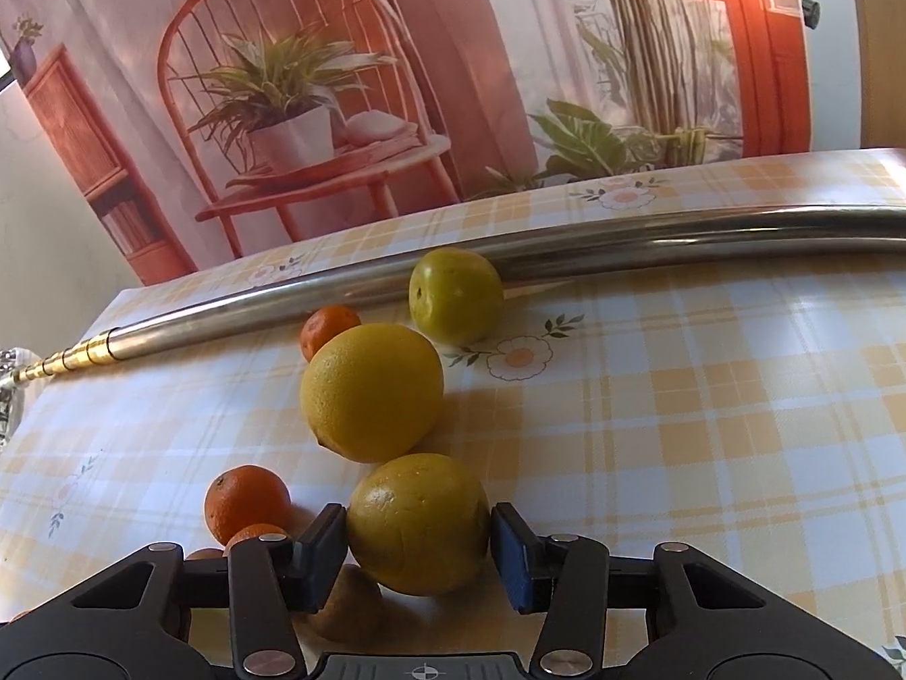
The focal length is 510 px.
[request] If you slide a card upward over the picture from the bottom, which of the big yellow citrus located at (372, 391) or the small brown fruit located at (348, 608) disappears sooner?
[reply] the small brown fruit
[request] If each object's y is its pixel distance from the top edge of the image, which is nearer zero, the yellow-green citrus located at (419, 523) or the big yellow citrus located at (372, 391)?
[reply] the big yellow citrus
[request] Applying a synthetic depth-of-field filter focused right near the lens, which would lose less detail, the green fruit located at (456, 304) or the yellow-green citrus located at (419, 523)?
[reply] the yellow-green citrus
